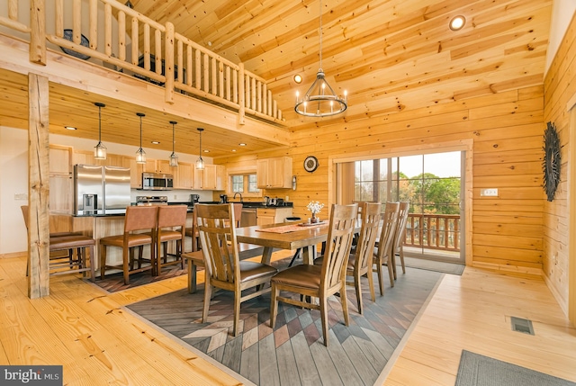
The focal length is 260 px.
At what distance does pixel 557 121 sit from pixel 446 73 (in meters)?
1.56

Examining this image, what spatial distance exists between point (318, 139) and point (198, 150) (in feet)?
10.9

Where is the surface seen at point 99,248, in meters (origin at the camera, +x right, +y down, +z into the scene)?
(-2.48, 0.73, 3.47)

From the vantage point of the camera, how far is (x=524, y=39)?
328cm

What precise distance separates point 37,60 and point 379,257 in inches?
163

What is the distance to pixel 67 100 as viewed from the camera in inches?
134

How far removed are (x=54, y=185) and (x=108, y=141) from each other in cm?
138

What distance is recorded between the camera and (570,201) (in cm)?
238

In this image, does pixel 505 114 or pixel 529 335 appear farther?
pixel 505 114

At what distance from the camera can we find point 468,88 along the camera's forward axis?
398cm

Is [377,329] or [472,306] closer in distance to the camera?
[377,329]

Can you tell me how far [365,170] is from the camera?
5.39m

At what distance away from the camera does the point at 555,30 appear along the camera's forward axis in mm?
2910

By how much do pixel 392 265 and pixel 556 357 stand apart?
5.51 ft

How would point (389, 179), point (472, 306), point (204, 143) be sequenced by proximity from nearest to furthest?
point (472, 306), point (389, 179), point (204, 143)

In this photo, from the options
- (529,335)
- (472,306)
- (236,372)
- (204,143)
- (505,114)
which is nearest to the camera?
(236,372)

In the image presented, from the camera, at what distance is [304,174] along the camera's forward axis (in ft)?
19.5

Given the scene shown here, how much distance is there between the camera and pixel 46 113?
2852 millimetres

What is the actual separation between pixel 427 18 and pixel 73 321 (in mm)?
5133

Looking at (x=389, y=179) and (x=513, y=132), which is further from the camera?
(x=389, y=179)

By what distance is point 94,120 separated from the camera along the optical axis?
14.1 feet

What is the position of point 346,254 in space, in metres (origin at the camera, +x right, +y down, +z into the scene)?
(0.50, 0.52, 2.23)

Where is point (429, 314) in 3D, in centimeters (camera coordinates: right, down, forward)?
(133, 114, 248)
